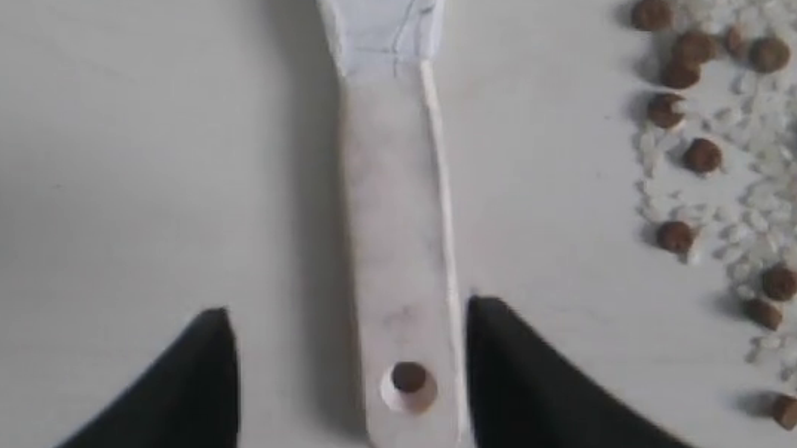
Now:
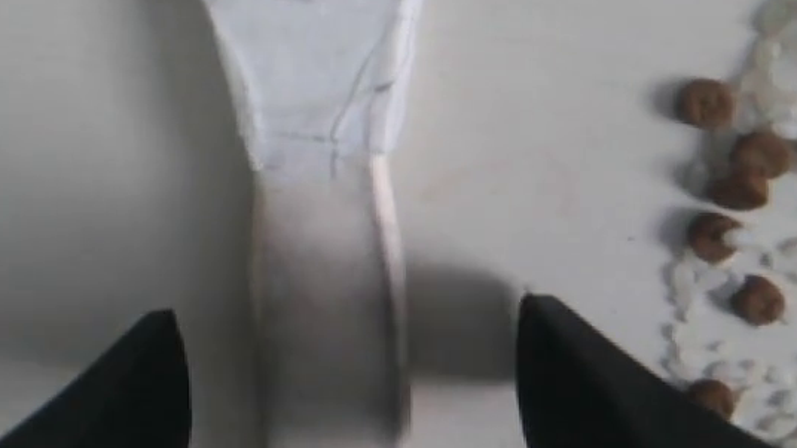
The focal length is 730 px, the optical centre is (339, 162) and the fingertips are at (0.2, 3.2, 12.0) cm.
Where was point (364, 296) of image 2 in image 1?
[418, 162]
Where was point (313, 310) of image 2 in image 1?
[383, 174]
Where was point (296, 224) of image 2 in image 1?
[370, 111]
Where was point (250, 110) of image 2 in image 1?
[337, 33]
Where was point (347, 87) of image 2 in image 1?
[402, 13]
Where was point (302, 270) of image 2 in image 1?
[375, 145]
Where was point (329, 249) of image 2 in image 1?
[393, 129]
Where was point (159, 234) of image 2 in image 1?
[269, 135]
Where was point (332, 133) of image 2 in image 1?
[393, 46]
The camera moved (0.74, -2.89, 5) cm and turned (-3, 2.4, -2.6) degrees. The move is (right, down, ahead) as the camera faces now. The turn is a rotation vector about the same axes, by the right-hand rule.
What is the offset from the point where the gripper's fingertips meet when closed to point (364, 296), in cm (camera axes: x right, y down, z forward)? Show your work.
In image 1: (418, 162)
Lens distortion: small
Without the rotation = (418, 162) rotated by (3, -2.4, 2.6) degrees = (388, 127)
Parallax in y = 127 − 296 = -169 px
Pixels from centre = 127 − 162 = -35 px
Depth = (focal length × move down − pixels from centre × move ahead) ÷ parallax = (730 × (-2.89) − (-35) × 5) ÷ (-169) = (-2109.7 − (-175)) ÷ (-169) = -1934.7 ÷ (-169) = 11.4 cm
Right of the camera = (x − centre x) × depth ÷ focal length = (364 − 339) × 11.4 ÷ 730 = 0.4 cm
Down from the camera = (y − centre y) × depth ÷ focal length = (296 − 162) × 11.4 ÷ 730 = 2.1 cm
From the fingertips = (right, down, depth) − fingertips = (0.4, 2.1, 11.4) − (0.2, 3.2, 12.0) = (0.2, -1.1, -0.6) cm
Between the fingers? maybe
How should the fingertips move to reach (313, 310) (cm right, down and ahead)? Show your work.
In image 1: (383, 174)
Lens distortion: small
Without the rotation = (383, 174) rotated by (3, -2.4, 2.6) degrees = (353, 137)
Parallax in y = 137 − 310 = -173 px
Pixels from centre = 137 − 162 = -25 px
Depth = (focal length × move down − pixels from centre × move ahead) ÷ parallax = (730 × (-2.89) − (-25) × 5) ÷ (-173) = (-2109.7 − (-125)) ÷ (-173) = -1984.7 ÷ (-173) = 11.5 cm
Right of the camera = (x − centre x) × depth ÷ focal length = (313 − 339) × 11.5 ÷ 730 = -0.4 cm
Down from the camera = (y − centre y) × depth ÷ focal length = (310 − 162) × 11.5 ÷ 730 = 2.3 cm
From the fingertips = (right, down, depth) − fingertips = (-0.4, 2.3, 11.5) − (0.2, 3.2, 12.0) = (-0.6, -0.9, -0.5) cm
Between the fingers? maybe
